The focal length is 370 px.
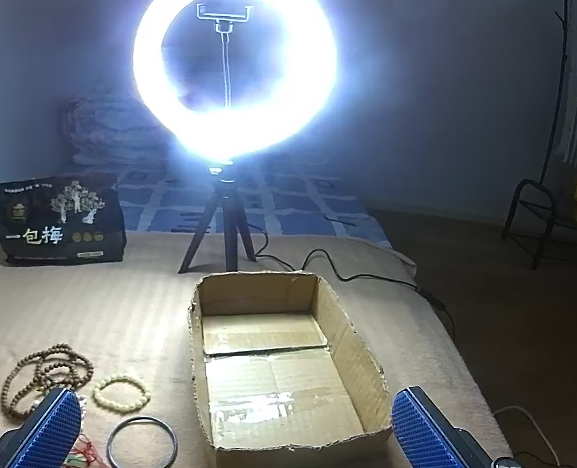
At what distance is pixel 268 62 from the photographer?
1.446 ft

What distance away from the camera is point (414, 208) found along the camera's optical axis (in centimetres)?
193.5

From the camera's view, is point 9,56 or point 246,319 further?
point 9,56

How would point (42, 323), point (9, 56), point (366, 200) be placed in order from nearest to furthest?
1. point (42, 323)
2. point (9, 56)
3. point (366, 200)

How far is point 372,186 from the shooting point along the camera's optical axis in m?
1.89

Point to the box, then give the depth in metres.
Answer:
[281,370], 0.405 metres

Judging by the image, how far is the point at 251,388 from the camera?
37.4 centimetres

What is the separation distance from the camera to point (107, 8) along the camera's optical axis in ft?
4.25

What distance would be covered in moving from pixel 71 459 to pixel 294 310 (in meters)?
0.34

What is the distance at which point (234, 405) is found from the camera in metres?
0.35

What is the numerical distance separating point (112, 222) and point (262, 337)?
0.33 metres

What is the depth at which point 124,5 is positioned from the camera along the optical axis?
1.31 meters

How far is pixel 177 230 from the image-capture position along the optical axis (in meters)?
0.75

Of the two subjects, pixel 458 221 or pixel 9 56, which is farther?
pixel 458 221

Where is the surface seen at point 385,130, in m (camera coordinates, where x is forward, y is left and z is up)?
(1.762, -0.493, 0.521)

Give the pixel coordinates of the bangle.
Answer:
(142, 448)

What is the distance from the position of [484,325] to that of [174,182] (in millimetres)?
1095

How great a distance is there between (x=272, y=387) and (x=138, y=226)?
0.52m

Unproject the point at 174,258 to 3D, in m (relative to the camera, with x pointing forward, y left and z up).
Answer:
(0.620, 0.197, -0.041)
